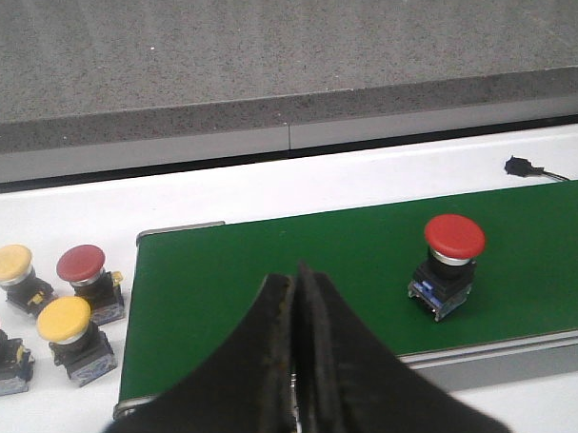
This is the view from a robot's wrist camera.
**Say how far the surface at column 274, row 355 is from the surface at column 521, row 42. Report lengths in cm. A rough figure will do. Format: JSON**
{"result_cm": 64}

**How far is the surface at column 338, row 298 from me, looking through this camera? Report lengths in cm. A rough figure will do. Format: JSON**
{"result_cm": 10}

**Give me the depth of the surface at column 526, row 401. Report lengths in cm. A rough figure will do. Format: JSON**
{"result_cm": 37}

